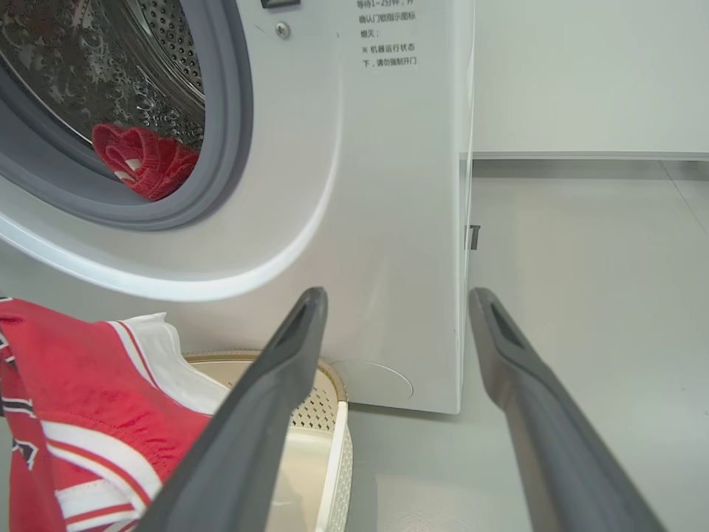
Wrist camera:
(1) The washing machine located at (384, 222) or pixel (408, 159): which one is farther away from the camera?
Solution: Probably the washing machine located at (384, 222).
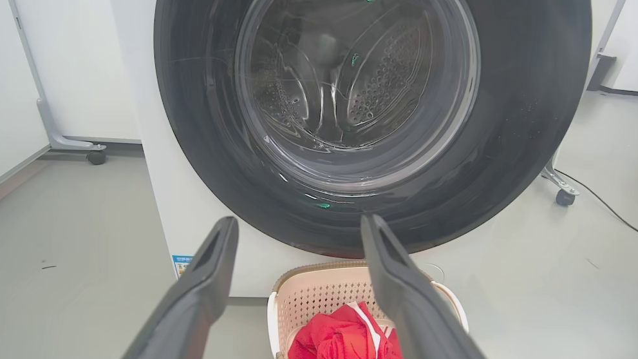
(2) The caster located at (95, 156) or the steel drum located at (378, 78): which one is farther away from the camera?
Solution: Probably the caster.
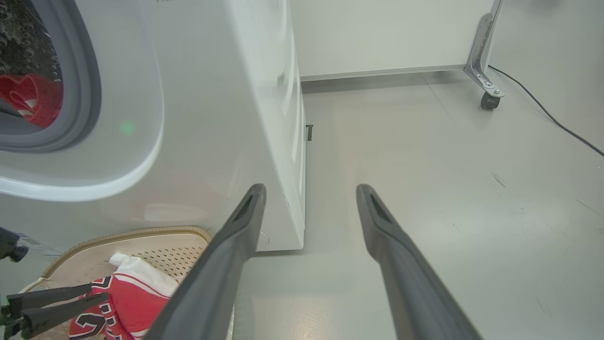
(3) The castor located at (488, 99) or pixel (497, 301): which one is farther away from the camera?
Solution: Probably the castor located at (488, 99).
